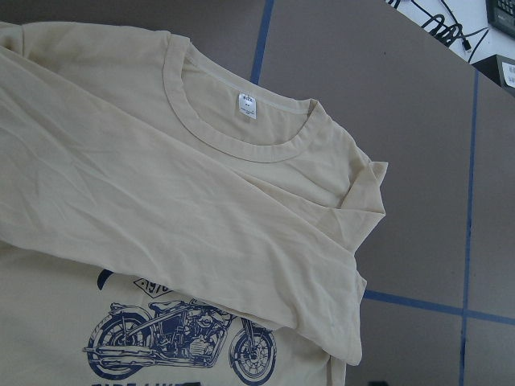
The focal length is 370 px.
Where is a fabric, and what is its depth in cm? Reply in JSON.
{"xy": [138, 172], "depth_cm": 31.3}
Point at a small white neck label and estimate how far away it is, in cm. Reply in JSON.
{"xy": [245, 100], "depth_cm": 38.3}
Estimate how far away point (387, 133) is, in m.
0.498
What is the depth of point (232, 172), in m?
0.361
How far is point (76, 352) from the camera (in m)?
0.280
